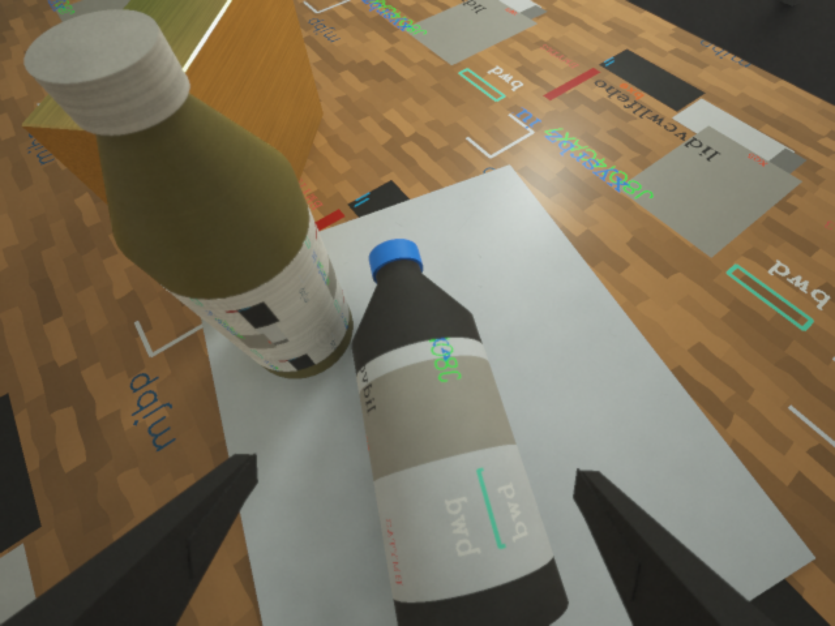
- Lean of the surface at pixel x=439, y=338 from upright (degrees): 75°
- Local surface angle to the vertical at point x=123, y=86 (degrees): 0°
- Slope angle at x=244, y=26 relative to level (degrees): 90°
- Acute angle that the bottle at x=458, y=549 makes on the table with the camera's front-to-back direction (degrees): 11°
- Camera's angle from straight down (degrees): 26°
